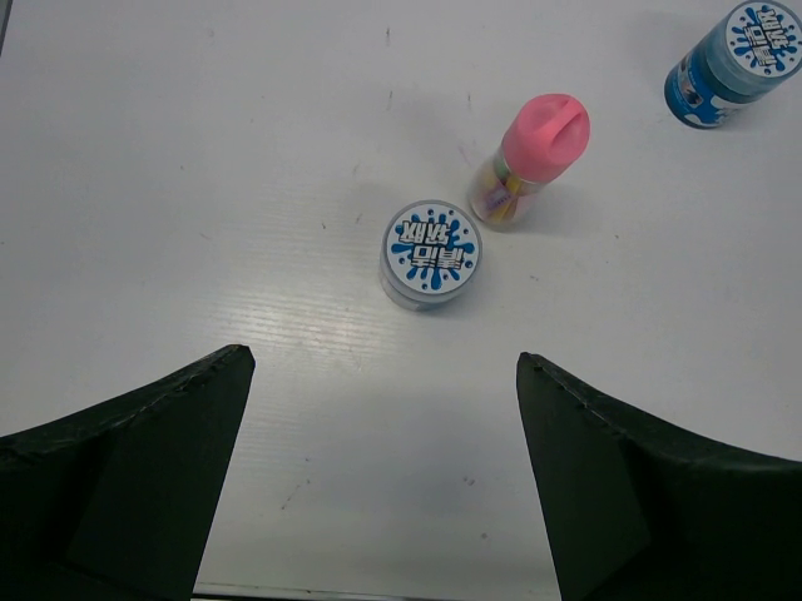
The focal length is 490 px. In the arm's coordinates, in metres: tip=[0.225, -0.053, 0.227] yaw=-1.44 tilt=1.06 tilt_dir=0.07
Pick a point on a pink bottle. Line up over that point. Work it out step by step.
Pink bottle: at (546, 137)
Going straight down, the gripper lands at: (366, 378)
Error right in the image: about 0.090 m
Error up in the image: about 0.122 m
Image right, in the arm's axes = (cos(yaw), sin(yaw)) = (cos(-1.44), sin(-1.44)) = (0.130, -0.991)
Image up, in the arm's axes = (-sin(yaw), cos(yaw)) = (0.991, 0.130)
Move = error right * image right + error up * image up = 0.090 * (0.130, -0.991) + 0.122 * (0.991, 0.130) = (0.133, -0.073) m
New position = tip + move = (0.225, -0.053) + (0.133, -0.073) = (0.358, -0.126) m
Distance to move = sqrt(0.133^2 + (-0.073)^2) = 0.152 m
Lined up before the move (within 0.02 m)? 0.152 >= 0.02, so no
